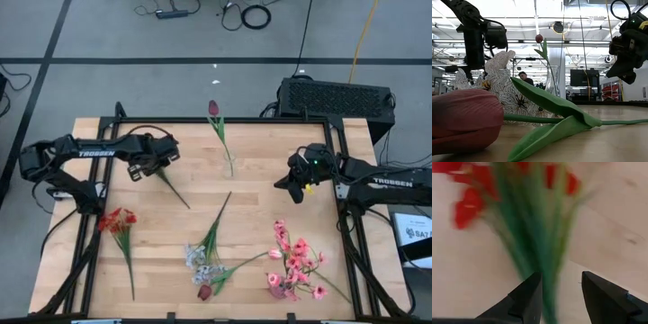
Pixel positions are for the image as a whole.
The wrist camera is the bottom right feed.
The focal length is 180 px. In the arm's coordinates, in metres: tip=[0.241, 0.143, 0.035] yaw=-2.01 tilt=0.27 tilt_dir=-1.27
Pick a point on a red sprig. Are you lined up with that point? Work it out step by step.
Red sprig: pixel (527, 209)
Going straight down, the gripper lands at: (544, 262)
Offset right in the image ~ -0.014 m
Offset up in the image ~ 0.046 m
Image right, in the arm's axes = (cos(yaw), sin(yaw)) = (cos(-2.01), sin(-2.01)) = (-0.425, -0.905)
Image up, in the arm's axes = (-sin(yaw), cos(yaw)) = (0.905, -0.425)
Move = offset right * image right + offset up * image up = -0.014 * (-0.425, -0.905) + 0.046 * (0.905, -0.425) = (0.048, -0.007) m
New position = tip + move = (0.241, 0.143) + (0.048, -0.007) = (0.289, 0.136) m
Length of the move = sqrt(0.048**2 + (-0.007)**2) = 0.049 m
Lined up (within 0.02 m)? 0.049 >= 0.02, so no
